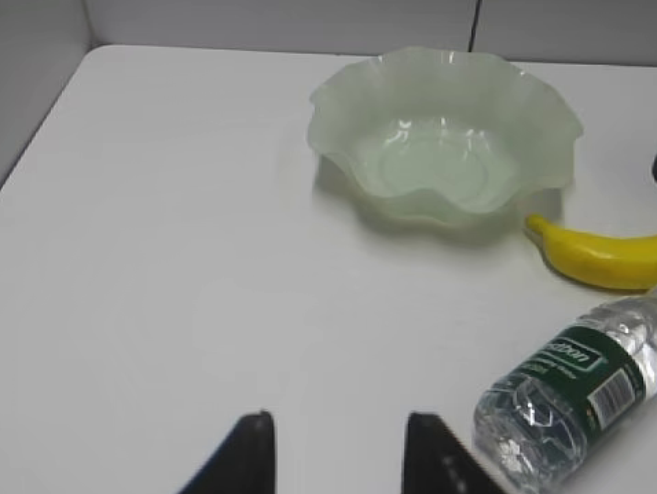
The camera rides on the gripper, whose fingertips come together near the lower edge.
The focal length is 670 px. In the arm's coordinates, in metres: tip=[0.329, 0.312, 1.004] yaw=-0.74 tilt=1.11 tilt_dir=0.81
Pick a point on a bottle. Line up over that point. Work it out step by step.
Bottle: at (544, 416)
Where the gripper would land: below the image
Error right in the image ≈ 0.109 m
Error up in the image ≈ 0.117 m
Image right, in the arm's axes = (cos(yaw), sin(yaw)) = (cos(-0.74), sin(-0.74)) = (0.738, -0.674)
Image up, in the arm's axes = (-sin(yaw), cos(yaw)) = (0.674, 0.738)
Move = error right × image right + error up × image up = 0.109 × (0.738, -0.674) + 0.117 × (0.674, 0.738) = (0.159, 0.013) m
New position = tip + move = (0.329, 0.312) + (0.159, 0.013) = (0.488, 0.325) m
Distance to move = √(0.159² + 0.013²) = 0.160 m
Lined up before the move (within 0.02 m)? 0.160 ≥ 0.02, so no
